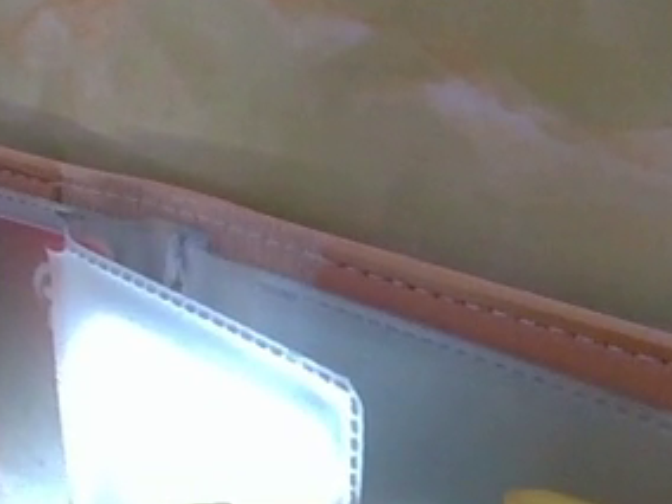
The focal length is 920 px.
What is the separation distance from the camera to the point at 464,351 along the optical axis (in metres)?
0.100

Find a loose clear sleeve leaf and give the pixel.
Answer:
(204,415)

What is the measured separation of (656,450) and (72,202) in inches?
3.11

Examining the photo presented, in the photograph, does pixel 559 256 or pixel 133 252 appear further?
pixel 133 252

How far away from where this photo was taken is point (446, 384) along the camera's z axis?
10.2cm

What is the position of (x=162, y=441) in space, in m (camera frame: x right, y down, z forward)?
(-0.023, 0.025, 0.126)

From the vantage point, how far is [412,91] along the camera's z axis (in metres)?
0.103

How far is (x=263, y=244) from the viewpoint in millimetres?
111

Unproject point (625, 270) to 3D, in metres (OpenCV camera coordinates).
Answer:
(0.030, 0.002, 0.095)

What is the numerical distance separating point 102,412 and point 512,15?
7.7cm

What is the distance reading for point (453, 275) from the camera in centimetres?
10.2

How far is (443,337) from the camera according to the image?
0.331 ft

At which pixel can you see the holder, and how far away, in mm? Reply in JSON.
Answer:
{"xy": [583, 332], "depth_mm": 94}

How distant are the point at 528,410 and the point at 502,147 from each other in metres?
0.028

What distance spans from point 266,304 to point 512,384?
0.103 ft

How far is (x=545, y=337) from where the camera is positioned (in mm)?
95

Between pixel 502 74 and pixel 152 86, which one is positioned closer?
pixel 502 74

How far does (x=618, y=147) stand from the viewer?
9.2 cm
